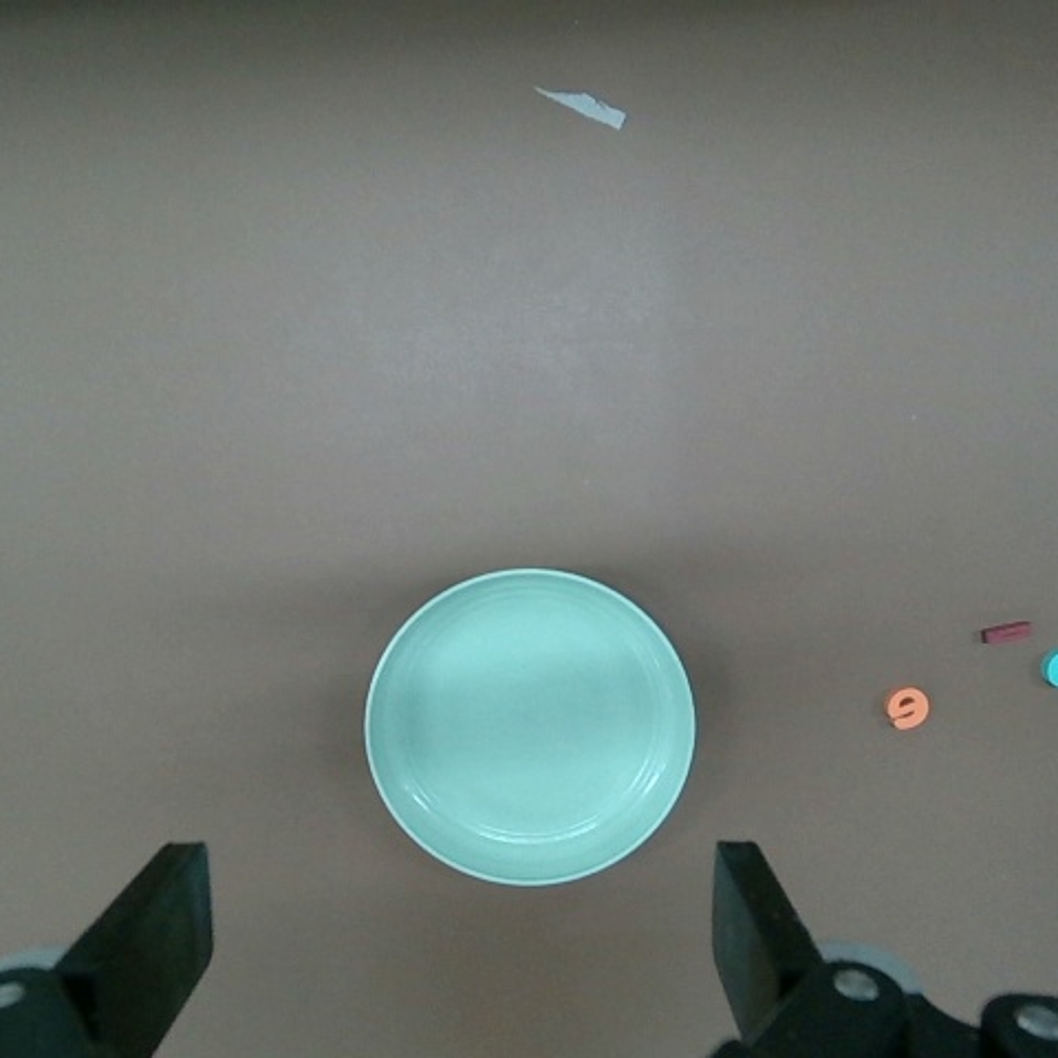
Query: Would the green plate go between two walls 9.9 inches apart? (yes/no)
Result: yes
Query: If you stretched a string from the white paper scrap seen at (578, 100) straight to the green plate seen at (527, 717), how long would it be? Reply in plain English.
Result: Close to 14.5 inches.
